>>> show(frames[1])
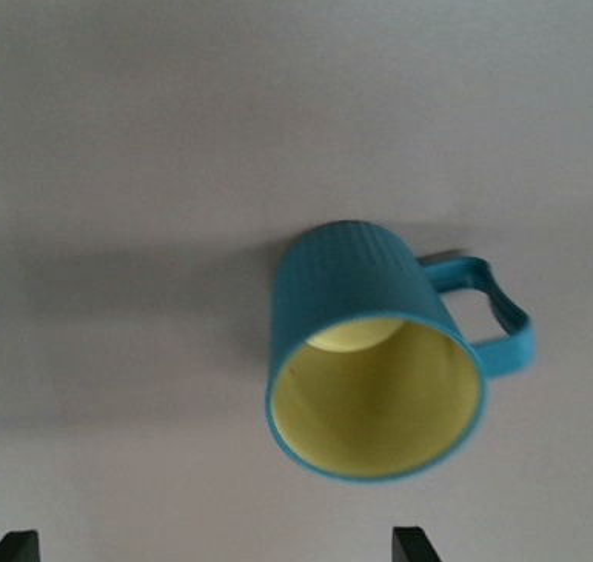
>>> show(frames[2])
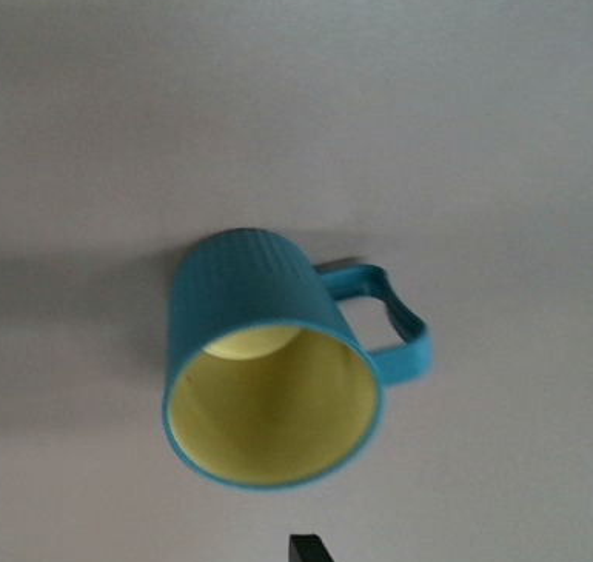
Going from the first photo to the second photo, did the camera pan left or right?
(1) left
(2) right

2

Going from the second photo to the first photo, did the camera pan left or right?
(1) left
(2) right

1

